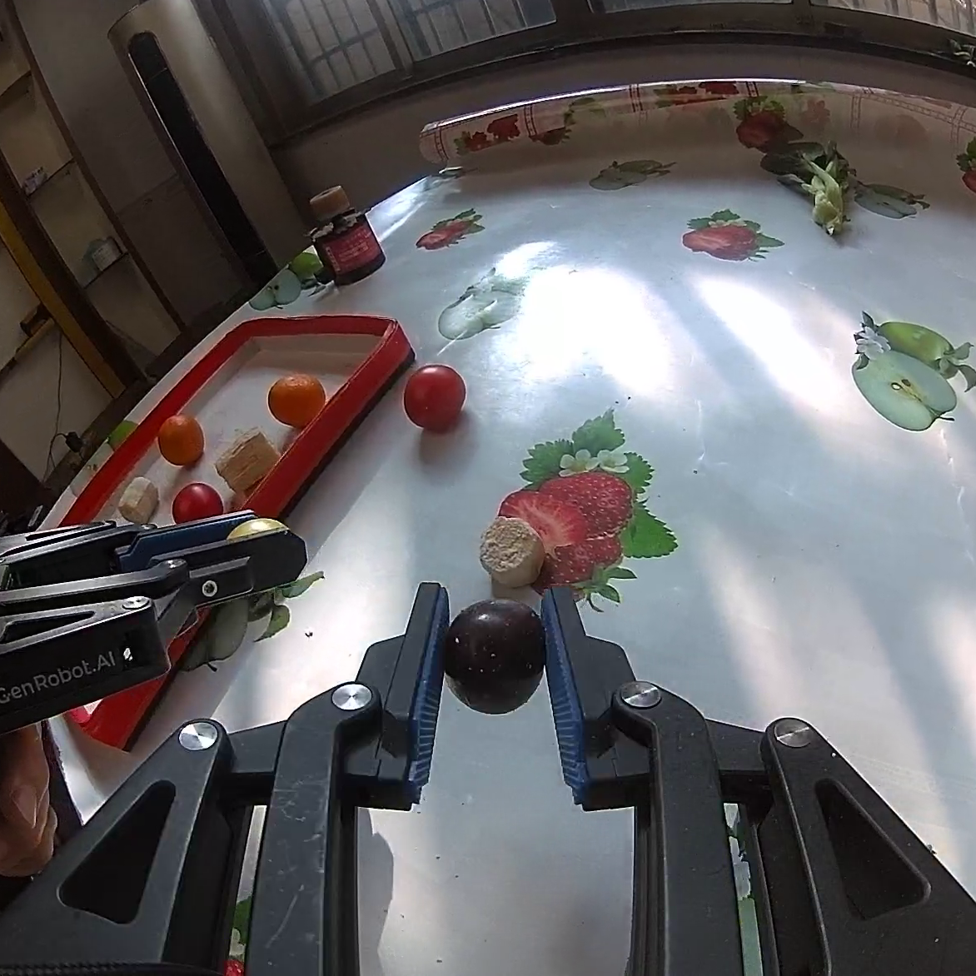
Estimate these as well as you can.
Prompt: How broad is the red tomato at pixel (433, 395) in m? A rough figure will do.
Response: 0.03

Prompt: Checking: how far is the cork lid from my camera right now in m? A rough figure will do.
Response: 0.41

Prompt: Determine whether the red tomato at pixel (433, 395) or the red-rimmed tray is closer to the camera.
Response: red tomato

